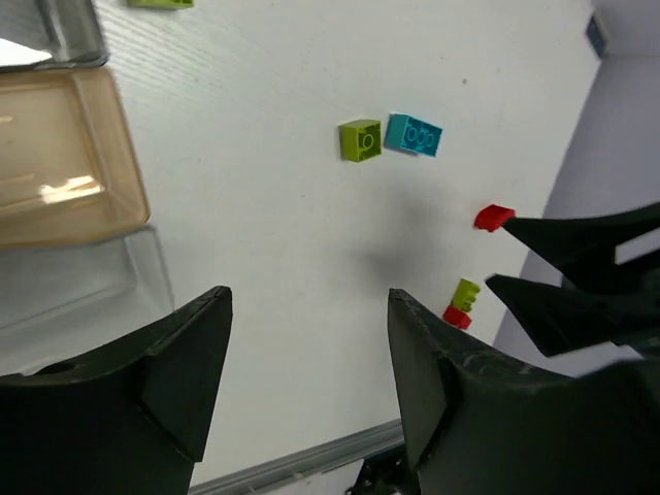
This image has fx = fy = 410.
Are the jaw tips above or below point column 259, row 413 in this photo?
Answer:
above
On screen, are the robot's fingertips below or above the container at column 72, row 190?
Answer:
below
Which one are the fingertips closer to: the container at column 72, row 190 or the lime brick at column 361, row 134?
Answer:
the container
